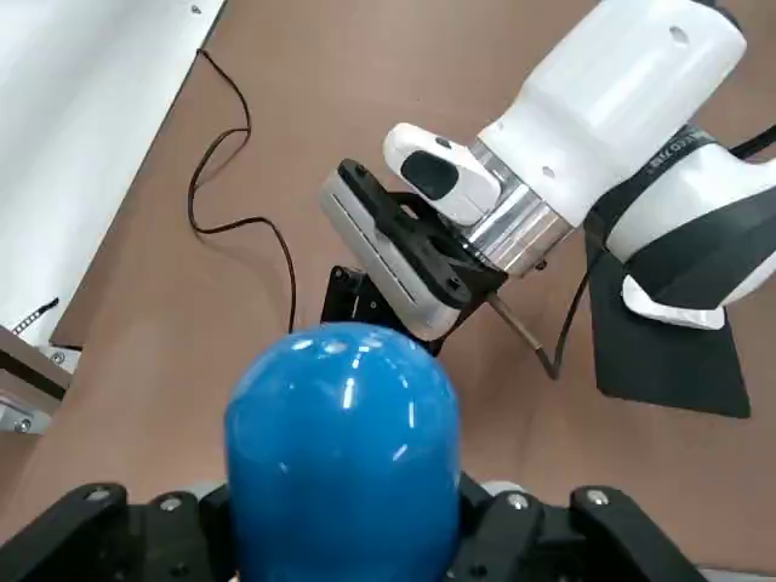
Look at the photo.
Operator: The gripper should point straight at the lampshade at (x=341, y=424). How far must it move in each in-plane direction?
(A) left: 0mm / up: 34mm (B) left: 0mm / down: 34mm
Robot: A
